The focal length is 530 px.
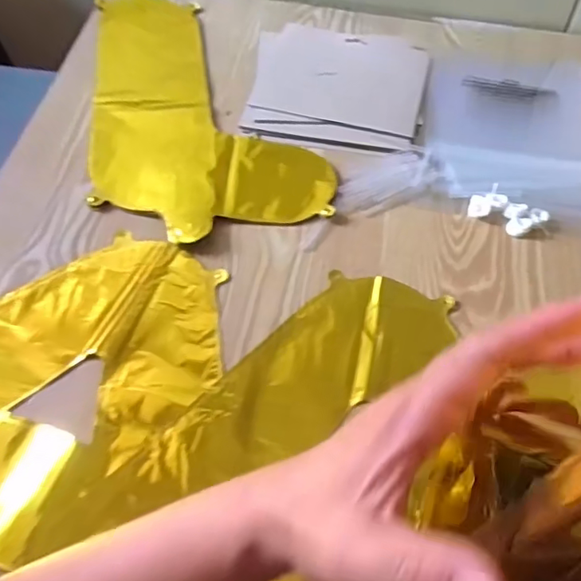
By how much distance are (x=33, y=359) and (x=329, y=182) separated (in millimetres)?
325

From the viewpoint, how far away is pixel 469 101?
2.092 ft

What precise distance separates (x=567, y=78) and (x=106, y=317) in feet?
2.044

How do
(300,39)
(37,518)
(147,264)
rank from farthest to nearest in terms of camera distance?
(300,39), (147,264), (37,518)

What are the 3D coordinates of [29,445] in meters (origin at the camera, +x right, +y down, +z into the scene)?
(-0.192, 0.117, 0.419)

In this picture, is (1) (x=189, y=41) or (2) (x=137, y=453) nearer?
(2) (x=137, y=453)

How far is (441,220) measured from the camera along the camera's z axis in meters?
0.536

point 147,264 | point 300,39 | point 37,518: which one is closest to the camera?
point 37,518

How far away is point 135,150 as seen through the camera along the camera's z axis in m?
0.601

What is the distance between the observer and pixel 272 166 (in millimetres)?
591

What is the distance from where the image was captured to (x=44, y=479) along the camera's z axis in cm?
42.1

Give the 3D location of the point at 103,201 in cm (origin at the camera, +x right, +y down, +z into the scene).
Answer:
(-18.4, -8.9, 56.9)

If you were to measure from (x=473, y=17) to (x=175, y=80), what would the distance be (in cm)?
43.4

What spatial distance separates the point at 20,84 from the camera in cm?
75.1

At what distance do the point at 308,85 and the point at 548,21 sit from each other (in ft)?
1.241

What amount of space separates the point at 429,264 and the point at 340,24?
42.2 cm

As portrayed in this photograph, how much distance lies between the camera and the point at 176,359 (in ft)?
1.539

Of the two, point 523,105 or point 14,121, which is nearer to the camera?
point 523,105

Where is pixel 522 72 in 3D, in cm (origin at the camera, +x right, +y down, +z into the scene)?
(30.5, -28.6, 66.6)

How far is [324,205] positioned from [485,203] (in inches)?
6.65

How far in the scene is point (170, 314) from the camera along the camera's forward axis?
1.618 ft

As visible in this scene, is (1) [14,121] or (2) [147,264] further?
(1) [14,121]

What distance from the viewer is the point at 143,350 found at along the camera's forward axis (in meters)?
0.476
